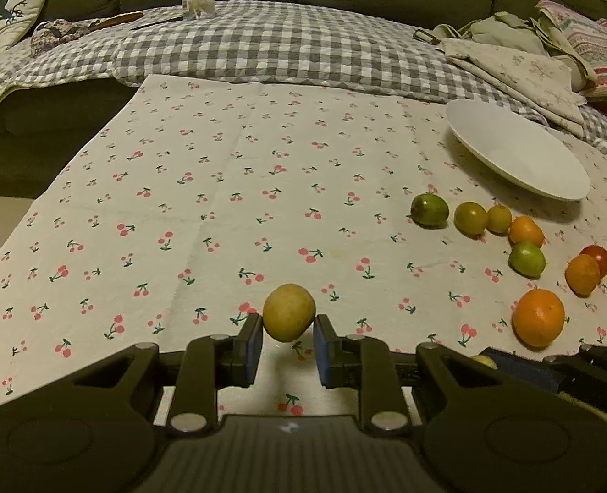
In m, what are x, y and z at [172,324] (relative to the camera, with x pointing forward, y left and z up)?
(0.205, 0.084, -0.051)

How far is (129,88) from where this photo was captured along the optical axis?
46.4 cm

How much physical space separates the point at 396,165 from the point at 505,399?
308 mm

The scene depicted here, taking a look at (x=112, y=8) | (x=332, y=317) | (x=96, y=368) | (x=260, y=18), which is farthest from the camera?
(x=112, y=8)

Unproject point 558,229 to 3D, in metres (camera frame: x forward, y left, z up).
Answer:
(0.299, -0.282, 0.018)

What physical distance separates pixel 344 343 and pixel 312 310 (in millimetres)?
39

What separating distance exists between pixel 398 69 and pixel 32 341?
1.828ft

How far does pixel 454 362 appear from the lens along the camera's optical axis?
8.8 centimetres

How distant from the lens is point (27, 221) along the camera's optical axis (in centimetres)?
25.0

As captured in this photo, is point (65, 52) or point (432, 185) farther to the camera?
point (65, 52)

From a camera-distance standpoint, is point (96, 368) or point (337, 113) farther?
point (337, 113)

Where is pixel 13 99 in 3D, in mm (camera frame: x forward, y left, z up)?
(465, 598, 305)

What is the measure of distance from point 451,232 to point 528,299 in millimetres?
100

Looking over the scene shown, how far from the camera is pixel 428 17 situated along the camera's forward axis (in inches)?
29.85

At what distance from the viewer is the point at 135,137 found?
13.76 inches

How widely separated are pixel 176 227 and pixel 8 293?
0.525ft

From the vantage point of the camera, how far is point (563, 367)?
0.440 feet

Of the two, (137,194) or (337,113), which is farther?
(337,113)

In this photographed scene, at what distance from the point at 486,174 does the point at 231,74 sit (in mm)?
378

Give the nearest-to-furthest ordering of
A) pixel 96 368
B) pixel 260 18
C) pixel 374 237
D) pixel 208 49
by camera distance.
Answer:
1. pixel 96 368
2. pixel 374 237
3. pixel 208 49
4. pixel 260 18

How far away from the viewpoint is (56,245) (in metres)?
0.236

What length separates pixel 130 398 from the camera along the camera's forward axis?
2.52 inches

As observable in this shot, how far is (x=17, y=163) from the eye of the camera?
0.579m
